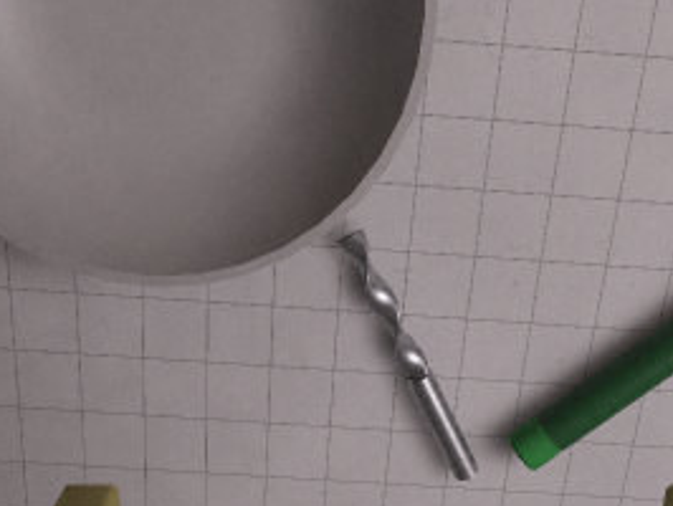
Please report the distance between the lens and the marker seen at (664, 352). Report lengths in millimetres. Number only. 240
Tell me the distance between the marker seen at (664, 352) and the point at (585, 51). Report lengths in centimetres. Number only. 9.1
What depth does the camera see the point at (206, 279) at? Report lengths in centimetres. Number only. 21.4
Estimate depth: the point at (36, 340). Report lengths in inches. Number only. 10.0
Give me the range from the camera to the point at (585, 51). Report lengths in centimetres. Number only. 23.1
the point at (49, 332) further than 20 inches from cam No
